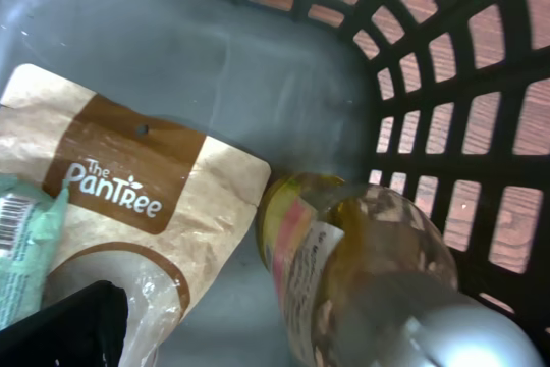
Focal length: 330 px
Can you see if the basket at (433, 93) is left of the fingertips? no
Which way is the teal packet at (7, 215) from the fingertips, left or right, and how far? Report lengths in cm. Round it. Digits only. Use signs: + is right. -13
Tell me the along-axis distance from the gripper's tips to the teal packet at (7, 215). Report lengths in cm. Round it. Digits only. 6
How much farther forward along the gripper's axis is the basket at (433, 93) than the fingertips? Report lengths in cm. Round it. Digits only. 8
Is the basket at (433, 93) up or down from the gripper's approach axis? up
